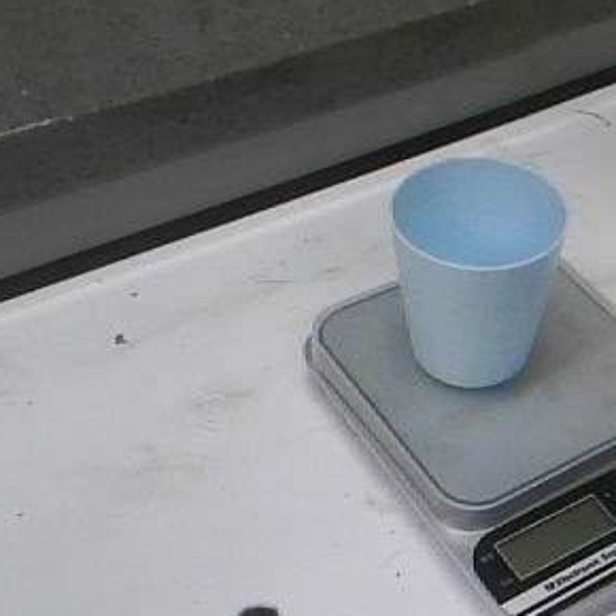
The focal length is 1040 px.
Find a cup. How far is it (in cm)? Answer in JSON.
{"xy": [478, 224], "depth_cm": 46.5}
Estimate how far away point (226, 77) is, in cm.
54.8
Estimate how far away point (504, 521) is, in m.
0.45
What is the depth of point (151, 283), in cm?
57.8
